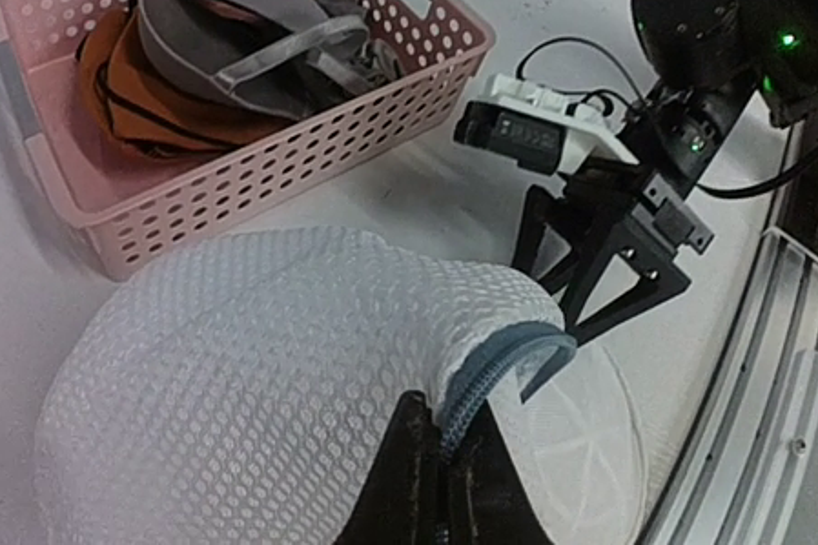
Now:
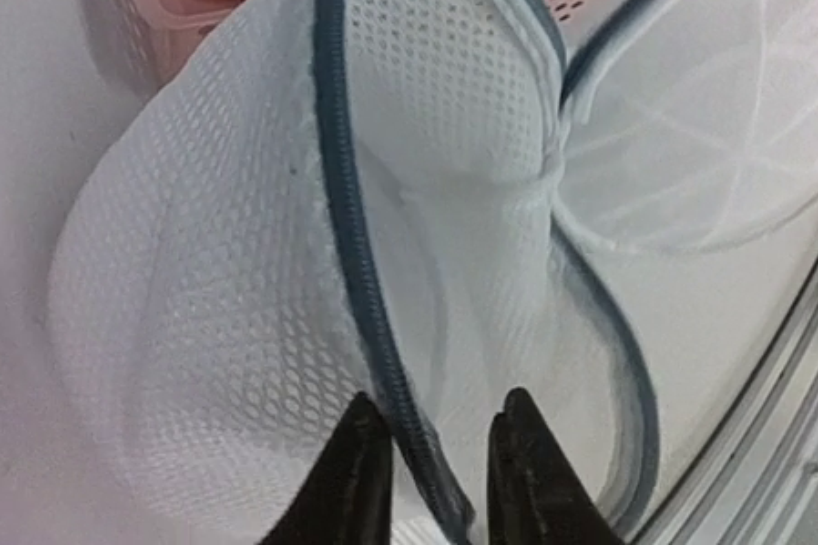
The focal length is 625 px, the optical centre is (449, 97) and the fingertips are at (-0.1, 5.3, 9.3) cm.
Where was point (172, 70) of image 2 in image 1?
[106, 254]
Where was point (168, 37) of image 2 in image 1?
[92, 231]
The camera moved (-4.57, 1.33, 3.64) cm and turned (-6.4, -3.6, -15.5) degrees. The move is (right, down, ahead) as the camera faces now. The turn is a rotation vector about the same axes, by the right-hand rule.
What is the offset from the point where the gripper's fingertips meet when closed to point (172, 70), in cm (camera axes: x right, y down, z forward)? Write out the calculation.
In image 1: (106, 254)
Lens distortion: too large to triangulate
Estimated depth ≈ 25.6 cm
Right of the camera ≈ -12.2 cm
Down from the camera ≈ -1.2 cm
Offset = (right, down, depth) − fingertips = (-12.2, -1.2, 25.6) − (-0.1, 5.3, 9.3) = (-12.1, -6.5, 16.3) cm
Between the fingers? no
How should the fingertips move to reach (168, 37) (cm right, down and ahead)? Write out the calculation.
In image 1: (92, 231)
Lens distortion: too large to triangulate
Estimated depth ≈ 23.2 cm
Right of the camera ≈ -11.3 cm
Down from the camera ≈ -2.4 cm
Offset = (right, down, depth) − fingertips = (-11.3, -2.4, 23.2) − (-0.1, 5.3, 9.3) = (-11.2, -7.7, 13.9) cm
Between the fingers? no
